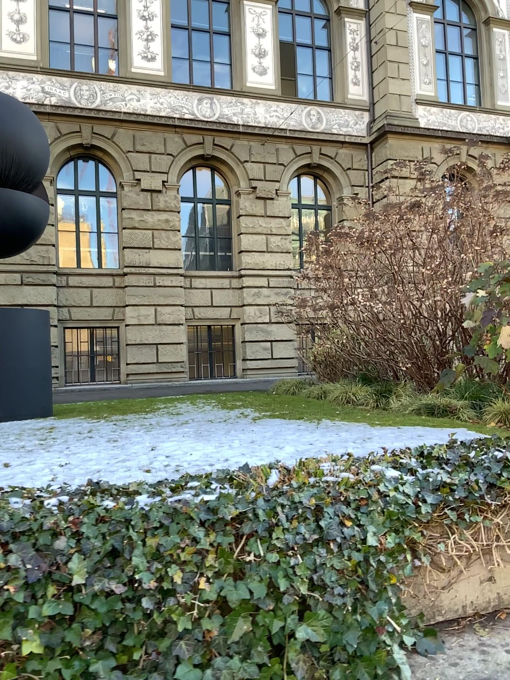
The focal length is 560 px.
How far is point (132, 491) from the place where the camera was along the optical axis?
202 centimetres

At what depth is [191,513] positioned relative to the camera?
1.91 m

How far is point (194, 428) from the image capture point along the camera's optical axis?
4.84 m

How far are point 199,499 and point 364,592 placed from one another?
0.63m

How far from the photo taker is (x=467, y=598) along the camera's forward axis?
2.25m

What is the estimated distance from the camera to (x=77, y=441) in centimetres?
428

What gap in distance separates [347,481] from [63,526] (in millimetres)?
1054

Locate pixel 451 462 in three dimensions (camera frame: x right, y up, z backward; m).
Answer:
(0.85, -0.56, -2.43)

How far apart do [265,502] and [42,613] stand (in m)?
0.79

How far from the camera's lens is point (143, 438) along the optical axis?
14.0ft

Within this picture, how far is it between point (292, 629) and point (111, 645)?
0.54 meters

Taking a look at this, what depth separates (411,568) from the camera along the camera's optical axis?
2.10 meters

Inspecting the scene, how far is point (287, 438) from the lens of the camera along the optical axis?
13.6 ft

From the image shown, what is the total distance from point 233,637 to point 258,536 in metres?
0.30

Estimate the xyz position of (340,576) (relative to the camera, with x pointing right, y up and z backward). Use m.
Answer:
(0.28, -0.79, -1.83)

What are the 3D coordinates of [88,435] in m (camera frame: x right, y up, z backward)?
(-1.35, -0.84, -4.58)

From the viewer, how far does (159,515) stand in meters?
1.88
